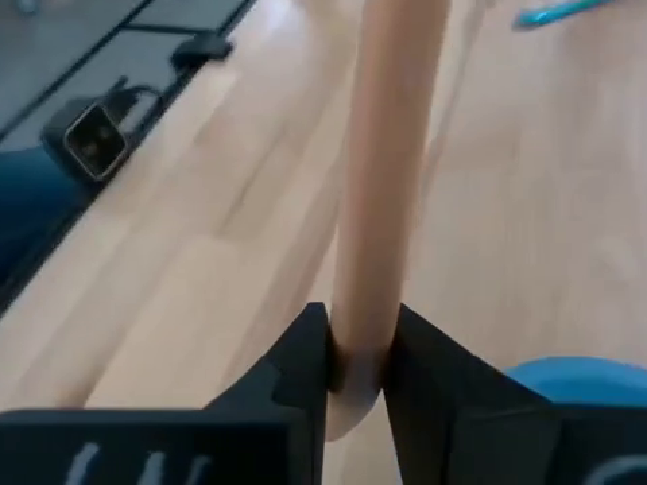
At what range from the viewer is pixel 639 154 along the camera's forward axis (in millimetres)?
271

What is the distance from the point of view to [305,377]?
66mm

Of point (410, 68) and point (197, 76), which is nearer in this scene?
point (410, 68)

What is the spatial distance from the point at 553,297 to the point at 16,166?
2.160 ft

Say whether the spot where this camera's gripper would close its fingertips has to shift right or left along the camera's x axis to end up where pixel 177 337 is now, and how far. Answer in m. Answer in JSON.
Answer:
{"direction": "left", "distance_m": 0.088}

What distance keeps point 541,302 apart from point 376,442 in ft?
0.356

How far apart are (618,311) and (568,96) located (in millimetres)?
165

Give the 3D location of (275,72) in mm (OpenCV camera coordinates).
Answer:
(-42, -147, 377)

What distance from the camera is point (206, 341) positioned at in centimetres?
23.8

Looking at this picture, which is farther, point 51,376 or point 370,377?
point 51,376

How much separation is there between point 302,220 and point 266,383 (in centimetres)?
21.6

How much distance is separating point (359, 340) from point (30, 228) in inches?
25.01

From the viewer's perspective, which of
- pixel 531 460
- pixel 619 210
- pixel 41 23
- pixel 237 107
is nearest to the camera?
pixel 531 460

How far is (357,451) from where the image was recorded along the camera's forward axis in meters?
0.197

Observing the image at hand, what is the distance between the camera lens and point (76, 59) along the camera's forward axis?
5.826 ft

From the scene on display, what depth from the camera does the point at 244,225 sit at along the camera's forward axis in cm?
28.2

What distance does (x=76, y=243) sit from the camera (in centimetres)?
29.4

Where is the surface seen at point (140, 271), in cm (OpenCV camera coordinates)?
(-11.6, 1.8, 27.2)

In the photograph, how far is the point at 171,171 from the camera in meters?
0.321

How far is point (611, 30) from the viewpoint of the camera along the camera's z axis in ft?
1.129

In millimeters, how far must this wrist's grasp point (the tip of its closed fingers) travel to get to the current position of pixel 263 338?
135

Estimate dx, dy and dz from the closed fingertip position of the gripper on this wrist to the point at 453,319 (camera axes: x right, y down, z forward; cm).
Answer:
(6.0, 2.0, 11.7)

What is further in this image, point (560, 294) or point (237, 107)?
point (237, 107)

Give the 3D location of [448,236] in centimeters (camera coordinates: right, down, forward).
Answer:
(7.1, -0.3, 25.6)

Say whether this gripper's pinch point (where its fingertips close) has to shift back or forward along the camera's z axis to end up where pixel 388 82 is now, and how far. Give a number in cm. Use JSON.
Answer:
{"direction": "back", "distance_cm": 4.1}

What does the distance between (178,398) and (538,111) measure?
291 millimetres

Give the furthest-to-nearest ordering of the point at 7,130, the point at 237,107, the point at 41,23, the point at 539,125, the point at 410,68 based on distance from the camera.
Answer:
the point at 41,23, the point at 7,130, the point at 237,107, the point at 539,125, the point at 410,68
